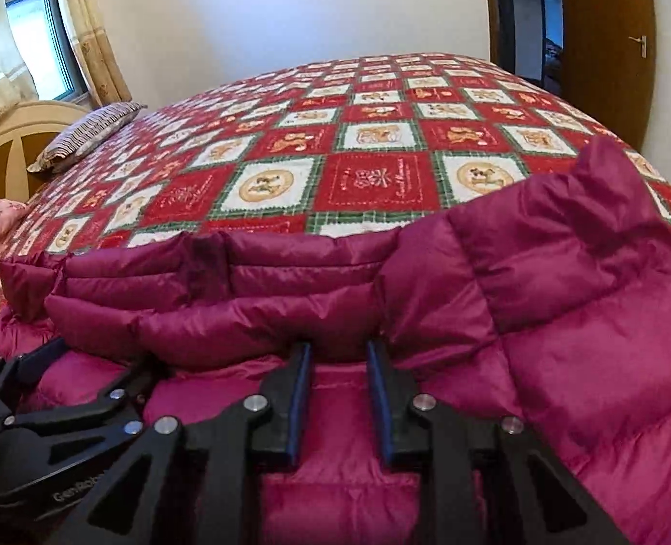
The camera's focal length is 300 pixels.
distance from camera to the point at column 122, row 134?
about 85 cm

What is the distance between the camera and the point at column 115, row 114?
about 98 cm

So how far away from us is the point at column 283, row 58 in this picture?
about 153 cm

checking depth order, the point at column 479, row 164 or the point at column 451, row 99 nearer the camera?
the point at column 479, row 164

